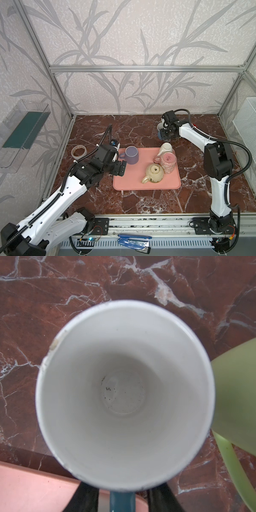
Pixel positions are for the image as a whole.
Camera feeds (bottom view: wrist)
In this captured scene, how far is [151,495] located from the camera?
76mm

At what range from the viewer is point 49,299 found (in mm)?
170

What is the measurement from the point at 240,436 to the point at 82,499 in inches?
3.84

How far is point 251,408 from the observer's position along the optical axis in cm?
7.8

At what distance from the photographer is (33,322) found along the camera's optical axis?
0.168 m

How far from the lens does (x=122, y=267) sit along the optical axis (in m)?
0.176

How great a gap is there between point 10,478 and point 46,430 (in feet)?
0.512

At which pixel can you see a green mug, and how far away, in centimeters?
(243, 400), 8.3 centimeters

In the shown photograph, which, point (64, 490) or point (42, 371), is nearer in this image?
point (42, 371)

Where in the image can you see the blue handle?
(122,503)

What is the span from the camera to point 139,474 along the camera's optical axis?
6.9cm

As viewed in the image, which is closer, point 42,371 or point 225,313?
point 42,371

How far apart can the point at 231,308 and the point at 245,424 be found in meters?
0.154

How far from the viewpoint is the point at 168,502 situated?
2.44 inches

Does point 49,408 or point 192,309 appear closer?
point 49,408

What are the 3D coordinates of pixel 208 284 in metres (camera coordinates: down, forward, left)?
(-0.112, 0.180, -0.097)

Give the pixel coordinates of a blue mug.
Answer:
[124, 393]

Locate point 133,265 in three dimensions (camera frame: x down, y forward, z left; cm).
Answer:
(-13.5, 17.6, -0.6)

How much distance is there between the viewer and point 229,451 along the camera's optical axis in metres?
0.137

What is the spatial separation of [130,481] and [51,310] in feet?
0.615
